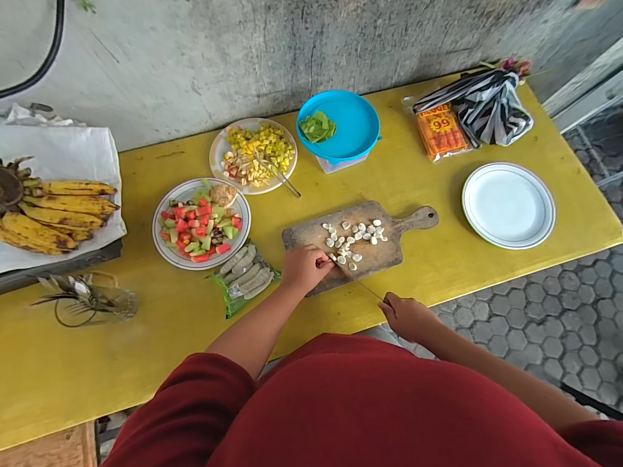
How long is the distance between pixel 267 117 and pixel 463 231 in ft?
1.950

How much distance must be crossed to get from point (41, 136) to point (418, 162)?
831 mm

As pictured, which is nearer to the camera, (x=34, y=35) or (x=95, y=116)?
(x=34, y=35)

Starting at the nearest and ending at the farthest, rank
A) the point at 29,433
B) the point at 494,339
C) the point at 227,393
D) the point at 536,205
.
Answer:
the point at 227,393 → the point at 29,433 → the point at 536,205 → the point at 494,339

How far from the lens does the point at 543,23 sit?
73.9 centimetres

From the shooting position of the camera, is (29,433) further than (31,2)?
Yes

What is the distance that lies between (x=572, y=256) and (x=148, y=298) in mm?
1006

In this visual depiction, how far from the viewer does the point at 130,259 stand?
2.071ft

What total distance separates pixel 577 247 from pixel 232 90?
36.22 inches

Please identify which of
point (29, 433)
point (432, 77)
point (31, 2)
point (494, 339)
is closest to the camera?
point (31, 2)

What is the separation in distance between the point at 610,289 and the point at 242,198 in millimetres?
1895

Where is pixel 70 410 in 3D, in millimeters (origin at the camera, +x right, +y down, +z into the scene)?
(-482, 353, 540)

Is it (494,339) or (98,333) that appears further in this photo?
(494,339)

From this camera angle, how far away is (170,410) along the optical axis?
0.826 feet

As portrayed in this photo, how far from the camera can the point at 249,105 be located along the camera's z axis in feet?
2.306

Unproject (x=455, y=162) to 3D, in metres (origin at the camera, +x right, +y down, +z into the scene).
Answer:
(0.376, -0.185, 0.703)

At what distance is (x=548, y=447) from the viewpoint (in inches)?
7.03

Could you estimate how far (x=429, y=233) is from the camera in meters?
0.646

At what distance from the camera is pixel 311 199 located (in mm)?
682

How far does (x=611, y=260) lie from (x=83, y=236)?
2.208m

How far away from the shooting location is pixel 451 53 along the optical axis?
2.432 ft

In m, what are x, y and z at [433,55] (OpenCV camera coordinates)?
(0.331, -0.480, 0.729)

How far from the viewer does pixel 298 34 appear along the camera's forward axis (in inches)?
22.22
